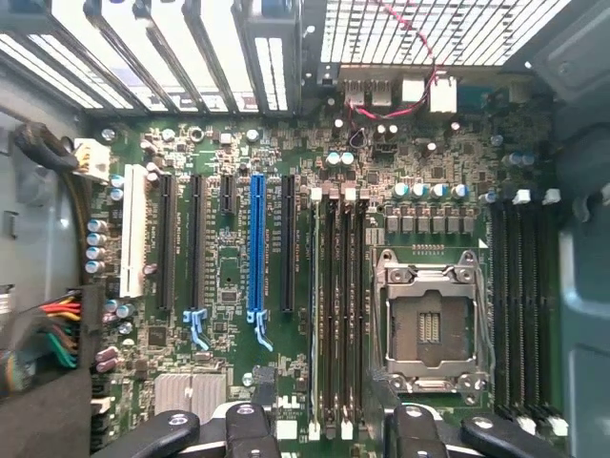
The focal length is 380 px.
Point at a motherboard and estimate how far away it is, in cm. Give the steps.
Location: (291, 264)
Endpoints: (105, 285), (556, 266)
Span in the image = sqrt((556 - 105)^2 + (285 - 266)^2) = 451 px
Actual span ≈ 30.8 cm
Depth = focal length * actual span / span in the image = 380 * 30.8 / 451 = 26.0 cm
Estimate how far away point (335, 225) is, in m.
0.255
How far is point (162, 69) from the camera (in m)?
0.200
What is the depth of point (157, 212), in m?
0.255
